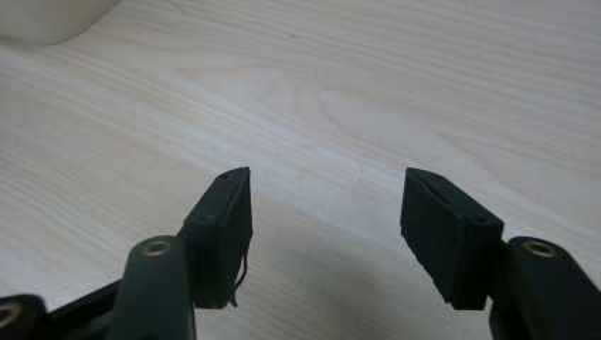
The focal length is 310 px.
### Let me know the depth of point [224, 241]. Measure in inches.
2.8

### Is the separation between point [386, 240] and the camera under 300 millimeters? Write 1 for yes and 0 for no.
1

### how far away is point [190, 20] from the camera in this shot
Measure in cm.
21.5

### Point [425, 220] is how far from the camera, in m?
0.085

